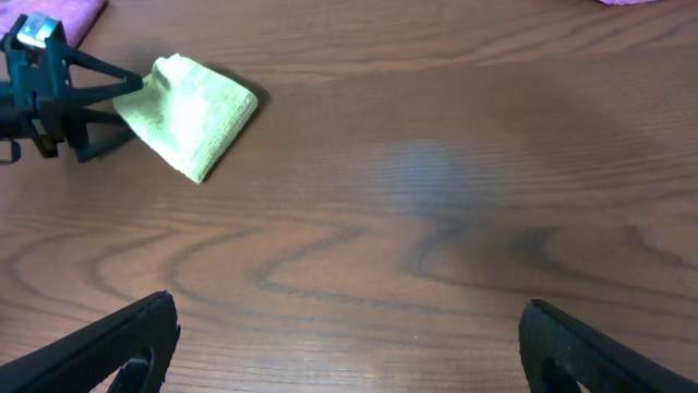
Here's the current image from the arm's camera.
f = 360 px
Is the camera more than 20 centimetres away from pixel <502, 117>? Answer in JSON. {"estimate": true}
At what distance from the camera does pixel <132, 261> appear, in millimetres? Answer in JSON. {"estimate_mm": 359}
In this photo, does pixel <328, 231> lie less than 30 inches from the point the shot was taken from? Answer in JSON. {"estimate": true}
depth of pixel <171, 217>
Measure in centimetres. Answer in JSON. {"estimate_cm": 37.0}
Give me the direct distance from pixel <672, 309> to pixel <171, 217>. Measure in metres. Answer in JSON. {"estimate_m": 0.435}
